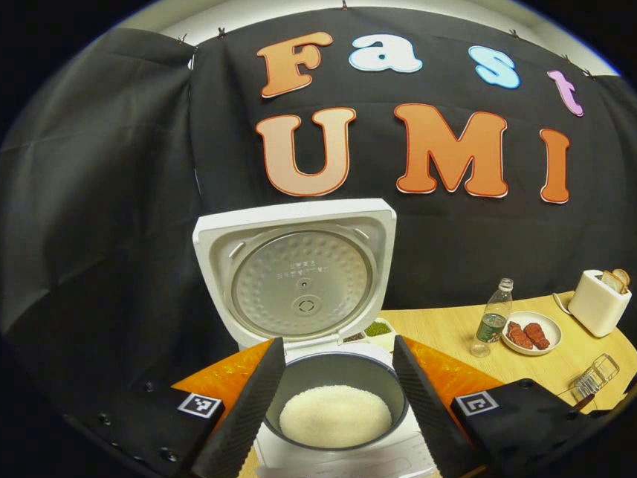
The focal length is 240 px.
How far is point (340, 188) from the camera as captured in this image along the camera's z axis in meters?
0.67

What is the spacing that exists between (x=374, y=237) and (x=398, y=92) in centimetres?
56.4

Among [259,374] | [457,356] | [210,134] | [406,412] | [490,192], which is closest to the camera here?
[259,374]

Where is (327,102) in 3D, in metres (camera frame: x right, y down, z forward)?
(0.019, -0.467, 0.611)

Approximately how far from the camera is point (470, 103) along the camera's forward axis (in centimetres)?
47.2

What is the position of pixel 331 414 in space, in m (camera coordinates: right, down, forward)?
(0.014, 0.331, 0.294)

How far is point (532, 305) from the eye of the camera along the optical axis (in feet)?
1.70

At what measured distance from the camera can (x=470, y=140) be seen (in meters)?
0.50

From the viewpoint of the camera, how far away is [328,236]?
265 millimetres

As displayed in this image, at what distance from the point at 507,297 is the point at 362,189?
1.584 feet

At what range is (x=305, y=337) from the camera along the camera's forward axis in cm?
34.7

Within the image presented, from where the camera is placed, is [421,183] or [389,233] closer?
[389,233]

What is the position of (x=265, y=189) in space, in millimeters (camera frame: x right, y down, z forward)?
(-191, -203, 825)

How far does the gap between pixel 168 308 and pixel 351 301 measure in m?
0.66

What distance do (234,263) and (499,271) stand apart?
2.397 feet

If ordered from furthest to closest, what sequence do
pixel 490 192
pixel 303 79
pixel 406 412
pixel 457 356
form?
1. pixel 303 79
2. pixel 490 192
3. pixel 457 356
4. pixel 406 412

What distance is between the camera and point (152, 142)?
0.59 m

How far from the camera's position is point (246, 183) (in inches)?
32.91

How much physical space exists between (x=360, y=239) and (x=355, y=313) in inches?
5.56

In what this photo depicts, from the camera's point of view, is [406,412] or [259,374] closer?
[259,374]

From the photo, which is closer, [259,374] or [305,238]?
[259,374]

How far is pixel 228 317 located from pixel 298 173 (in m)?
0.55

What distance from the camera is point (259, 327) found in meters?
0.32
